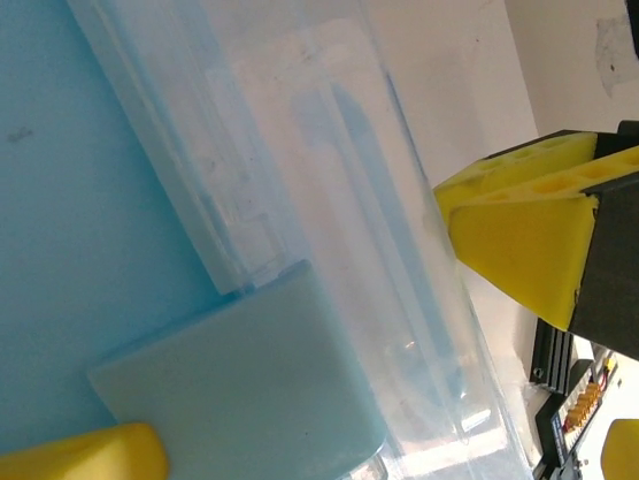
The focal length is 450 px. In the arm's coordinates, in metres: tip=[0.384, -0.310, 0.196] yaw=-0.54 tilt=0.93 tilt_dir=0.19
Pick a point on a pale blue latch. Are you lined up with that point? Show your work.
Pale blue latch: pixel (254, 403)
Going straight down, the gripper lands at: (324, 431)
Gap right in the picture ≈ -0.015 m
Gap up in the picture ≈ 0.007 m
Picture right, in the arm's axes = (cos(yaw), sin(yaw)) = (cos(-0.54), sin(-0.54)) = (0.858, -0.514)
Picture up, in the arm's axes = (-sin(yaw), cos(yaw)) = (0.514, 0.858)
Move = gap right * picture right + gap up * picture up = -0.015 * (0.858, -0.514) + 0.007 * (0.514, 0.858) = (-0.009, 0.014) m
Target = tip + move = (0.384, -0.310) + (-0.009, 0.014) = (0.375, -0.296) m
Length of the move = sqrt((-0.009)^2 + 0.014^2) = 0.017 m
Lined up (within 0.02 m)? 0.017 < 0.02, so yes
